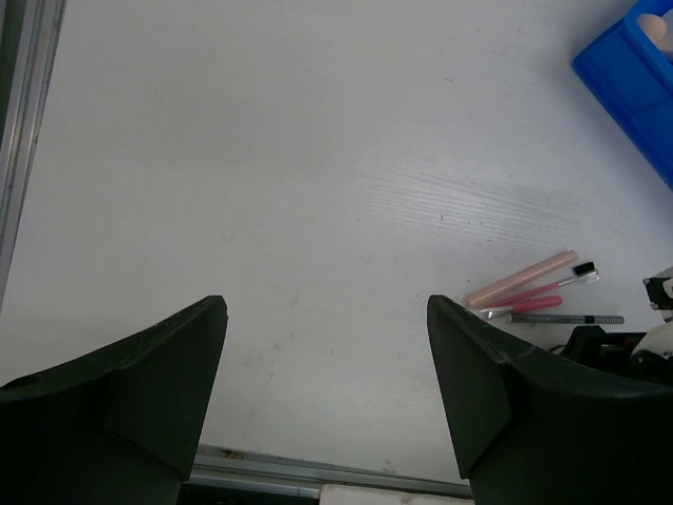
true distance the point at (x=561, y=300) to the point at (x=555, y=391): 43.3 cm.
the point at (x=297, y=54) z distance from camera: 42.7 cm.
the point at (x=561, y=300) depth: 44.2 cm.
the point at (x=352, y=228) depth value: 43.0 cm.
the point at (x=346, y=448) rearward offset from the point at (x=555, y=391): 36.5 cm.
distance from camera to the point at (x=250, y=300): 42.2 cm.
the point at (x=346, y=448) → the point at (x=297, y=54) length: 41.5 cm.
